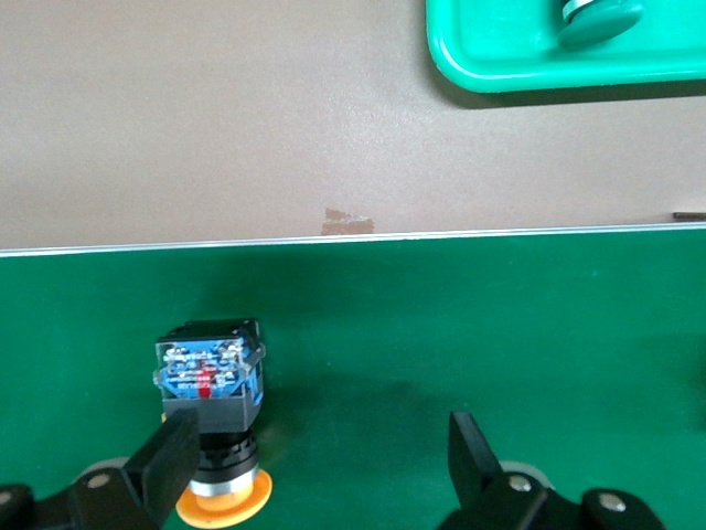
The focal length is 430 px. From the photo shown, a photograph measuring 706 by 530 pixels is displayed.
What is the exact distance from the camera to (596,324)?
0.599 ft

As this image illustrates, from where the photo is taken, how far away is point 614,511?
0.092m

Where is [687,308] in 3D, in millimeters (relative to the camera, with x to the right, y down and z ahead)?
(142, 18, 181)

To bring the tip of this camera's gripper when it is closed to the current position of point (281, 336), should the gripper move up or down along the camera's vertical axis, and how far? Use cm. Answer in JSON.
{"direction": "up", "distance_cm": 3.0}

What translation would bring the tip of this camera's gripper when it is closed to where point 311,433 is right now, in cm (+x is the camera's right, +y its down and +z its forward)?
(-0.9, 1.5, 2.9)

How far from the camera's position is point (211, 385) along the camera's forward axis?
159 mm

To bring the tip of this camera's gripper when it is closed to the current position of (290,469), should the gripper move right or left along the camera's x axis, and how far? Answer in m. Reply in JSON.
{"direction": "left", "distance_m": 0.019}

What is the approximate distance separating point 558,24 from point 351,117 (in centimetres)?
12.2

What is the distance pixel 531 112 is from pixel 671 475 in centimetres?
19.2

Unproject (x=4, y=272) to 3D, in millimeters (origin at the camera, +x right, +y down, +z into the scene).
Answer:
(-152, 2, 183)

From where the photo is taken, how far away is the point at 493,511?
0.304 feet

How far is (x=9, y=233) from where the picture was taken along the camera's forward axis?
25.4 cm

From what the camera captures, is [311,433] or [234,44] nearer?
[311,433]

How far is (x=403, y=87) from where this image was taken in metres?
0.237

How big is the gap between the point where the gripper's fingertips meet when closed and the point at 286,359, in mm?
36

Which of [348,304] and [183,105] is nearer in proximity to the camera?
[348,304]

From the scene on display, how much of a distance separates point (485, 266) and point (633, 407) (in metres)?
0.094

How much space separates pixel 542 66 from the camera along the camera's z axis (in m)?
0.215

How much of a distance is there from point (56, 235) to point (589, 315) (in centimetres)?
29.2

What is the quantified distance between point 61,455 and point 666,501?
11.01 inches

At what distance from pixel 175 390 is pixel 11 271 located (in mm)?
96

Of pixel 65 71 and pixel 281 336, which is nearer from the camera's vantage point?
pixel 281 336

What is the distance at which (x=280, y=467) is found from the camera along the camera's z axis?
0.195 m

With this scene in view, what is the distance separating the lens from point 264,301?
184 mm

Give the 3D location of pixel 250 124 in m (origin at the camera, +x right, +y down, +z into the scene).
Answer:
(-0.060, -0.081, 0.242)
